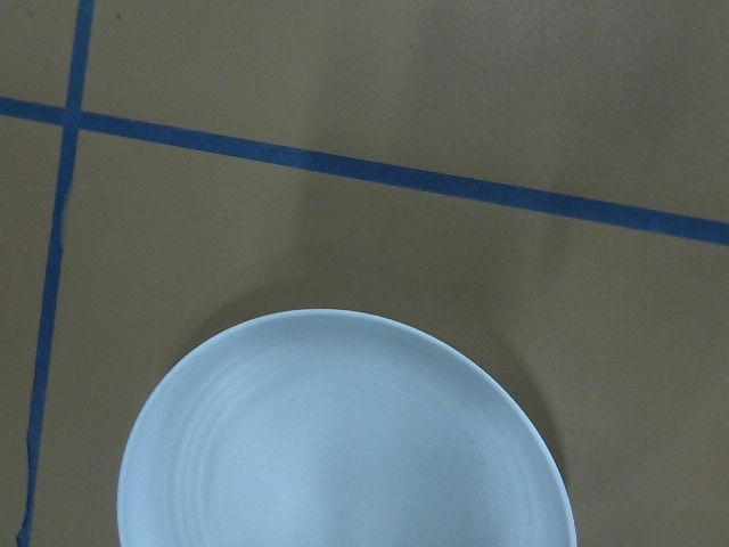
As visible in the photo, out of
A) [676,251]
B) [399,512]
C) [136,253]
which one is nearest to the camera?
[676,251]

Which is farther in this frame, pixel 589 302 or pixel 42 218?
pixel 42 218

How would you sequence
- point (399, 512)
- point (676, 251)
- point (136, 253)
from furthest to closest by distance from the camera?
point (136, 253), point (399, 512), point (676, 251)

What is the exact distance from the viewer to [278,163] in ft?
0.892

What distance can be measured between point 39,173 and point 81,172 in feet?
0.089

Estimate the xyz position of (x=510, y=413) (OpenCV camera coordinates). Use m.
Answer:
(0.064, 0.063, 0.234)

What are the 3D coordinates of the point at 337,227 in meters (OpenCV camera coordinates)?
(-0.014, -0.023, 0.270)

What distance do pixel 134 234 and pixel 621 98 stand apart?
256 millimetres

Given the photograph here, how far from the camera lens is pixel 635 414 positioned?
252mm

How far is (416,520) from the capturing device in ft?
0.875

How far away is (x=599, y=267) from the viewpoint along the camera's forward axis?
0.249 m

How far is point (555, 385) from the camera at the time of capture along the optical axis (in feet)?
0.847

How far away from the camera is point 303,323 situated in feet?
0.821

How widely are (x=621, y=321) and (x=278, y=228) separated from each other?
0.574ft

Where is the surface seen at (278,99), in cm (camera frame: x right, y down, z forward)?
(-4.5, -8.8, 26.9)

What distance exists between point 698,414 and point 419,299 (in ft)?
0.463

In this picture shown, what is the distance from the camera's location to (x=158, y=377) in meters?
0.296

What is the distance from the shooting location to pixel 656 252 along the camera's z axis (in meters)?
0.244

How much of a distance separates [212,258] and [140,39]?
0.122 metres

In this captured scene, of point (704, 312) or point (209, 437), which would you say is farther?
point (209, 437)

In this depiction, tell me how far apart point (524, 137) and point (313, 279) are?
0.125 metres

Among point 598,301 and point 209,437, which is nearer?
point 598,301

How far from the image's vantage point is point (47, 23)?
11.36 inches
